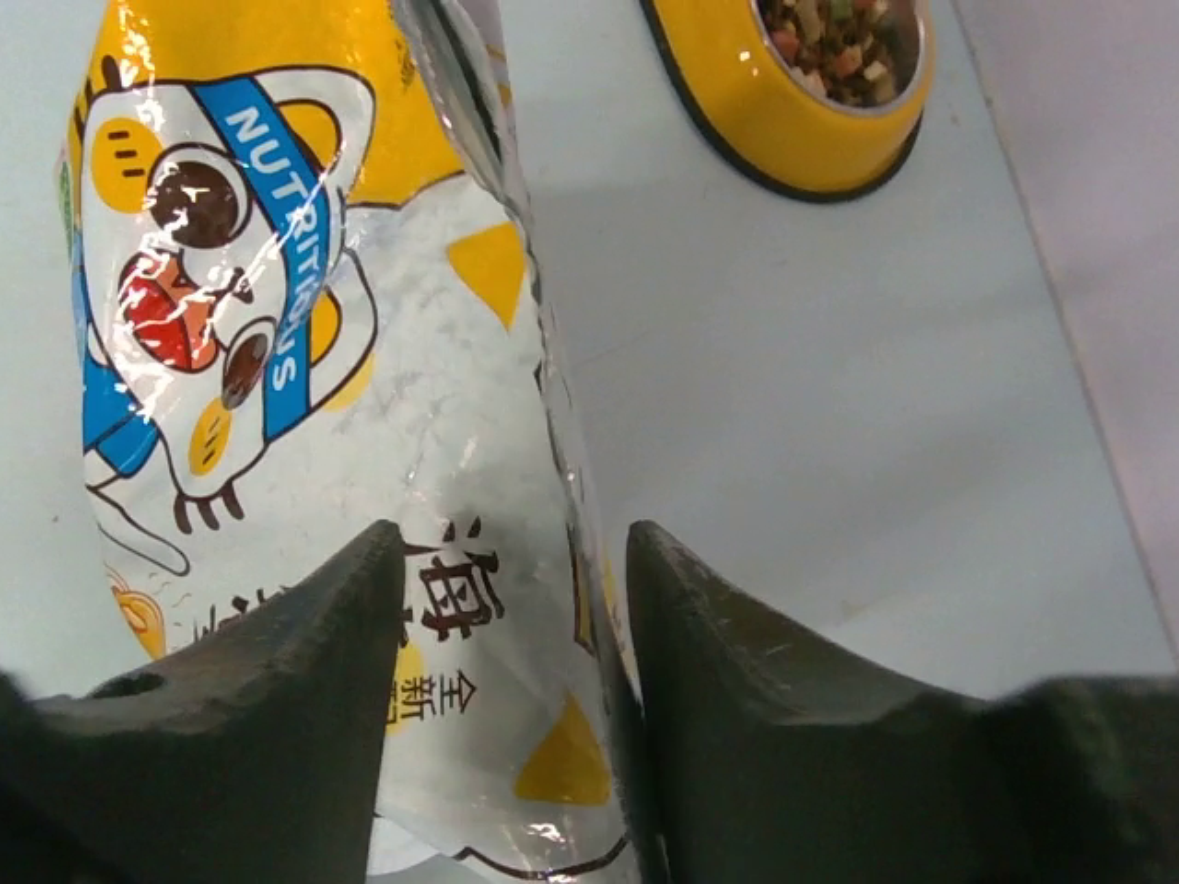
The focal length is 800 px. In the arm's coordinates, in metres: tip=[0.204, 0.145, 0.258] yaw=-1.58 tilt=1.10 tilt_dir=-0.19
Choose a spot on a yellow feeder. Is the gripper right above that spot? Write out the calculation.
Yellow feeder: pixel (820, 148)
Where the gripper would land: (502, 539)
Gap right in the picture ≈ 0.283 m
Gap up in the picture ≈ 0.262 m
Picture right, in the arm's axes = (cos(yaw), sin(yaw)) = (cos(-1.58), sin(-1.58)) = (-0.009, -1.000)
Picture up, in the arm's axes = (-sin(yaw), cos(yaw)) = (1.000, -0.009)
Move = gap right × picture right + gap up × picture up = 0.283 × (-0.009, -1.000) + 0.262 × (1.000, -0.009) = (0.259, -0.285) m
Goal = tip + move = (0.204, 0.145) + (0.259, -0.285) = (0.463, -0.140) m
Length of the move = √(0.259² + (-0.285)²) = 0.385 m
Lined up (within 0.02 m)? 0.385 ≥ 0.02, so no
